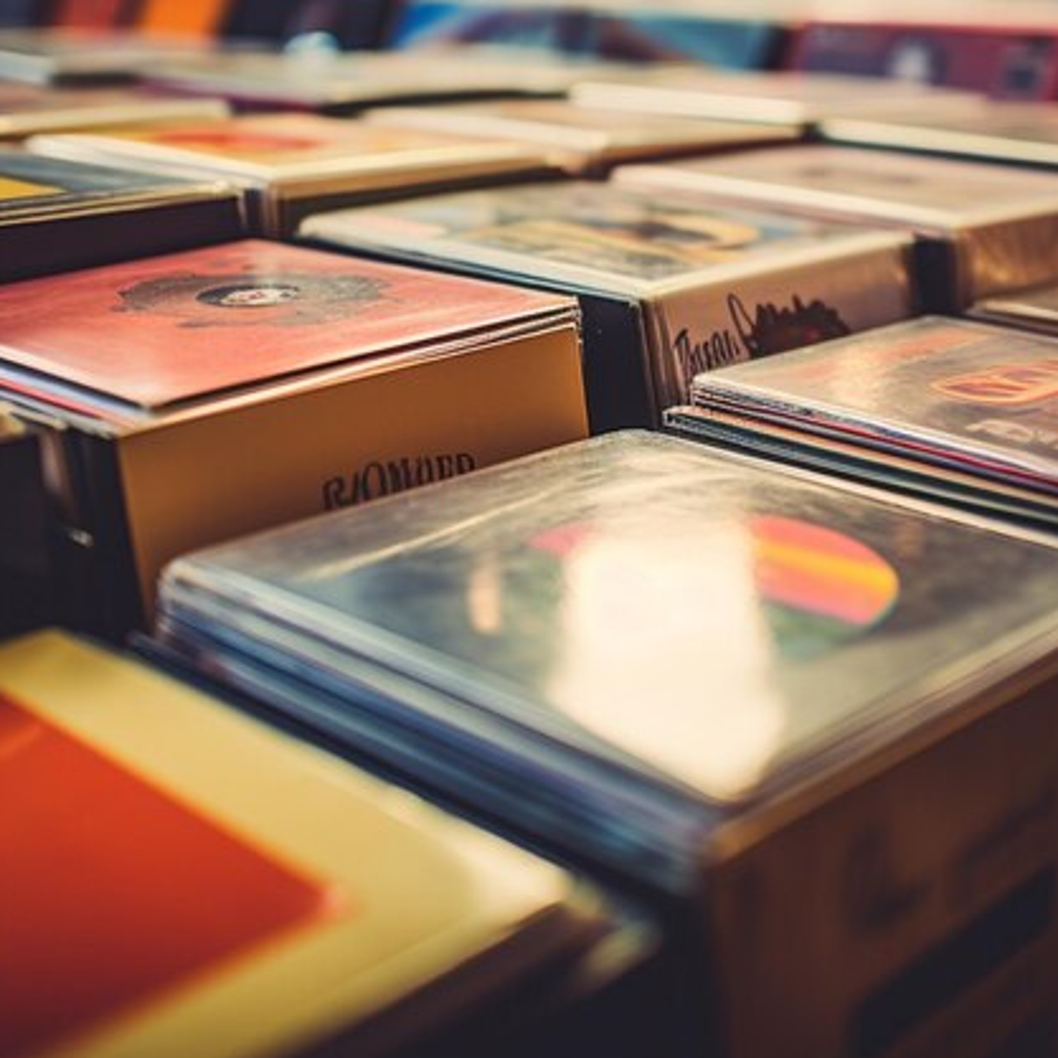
The album cover near (247, 389) lies at roughly 44.7 inches from the camera.
The distance from the orange album cover near (204, 318) to the vinyl record sleeve near (671, 607) is 14.6 inches.
From where the picture was taken, the clear plastic record sleeve near (648, 275) is about 52.1 inches away.
The spot at (973, 706) has a depth from the camera of 37.2 inches.
The vinyl record sleeve near (671, 607) and the orange album cover near (204, 318) differ in depth, and the closer of them is the vinyl record sleeve.
